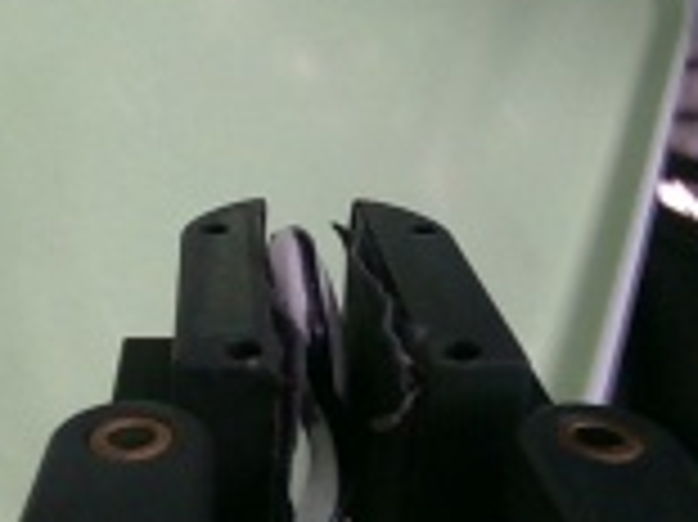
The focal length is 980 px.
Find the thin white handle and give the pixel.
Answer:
(299,326)

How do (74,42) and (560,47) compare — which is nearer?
(74,42)

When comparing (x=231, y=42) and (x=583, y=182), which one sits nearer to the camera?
(x=231, y=42)

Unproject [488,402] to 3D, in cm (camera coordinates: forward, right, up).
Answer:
(7.5, 1.0, -1.1)

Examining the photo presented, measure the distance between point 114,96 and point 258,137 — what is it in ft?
0.13

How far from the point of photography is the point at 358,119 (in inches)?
10.36

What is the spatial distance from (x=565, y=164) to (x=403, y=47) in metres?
0.07

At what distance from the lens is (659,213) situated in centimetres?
35.2

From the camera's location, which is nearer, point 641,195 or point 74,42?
point 74,42

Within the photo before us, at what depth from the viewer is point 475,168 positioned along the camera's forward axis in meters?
0.29

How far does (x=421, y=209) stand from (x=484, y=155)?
36 millimetres

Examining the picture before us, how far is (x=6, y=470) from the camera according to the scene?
0.17 metres

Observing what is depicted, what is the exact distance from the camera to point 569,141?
1.055ft

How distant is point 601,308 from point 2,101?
18.1 centimetres

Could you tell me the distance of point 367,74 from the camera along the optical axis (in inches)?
10.65

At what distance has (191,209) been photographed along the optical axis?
0.22 m

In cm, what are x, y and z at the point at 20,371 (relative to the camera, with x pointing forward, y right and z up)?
(18.0, -6.3, -2.1)

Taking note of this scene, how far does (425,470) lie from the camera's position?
76mm
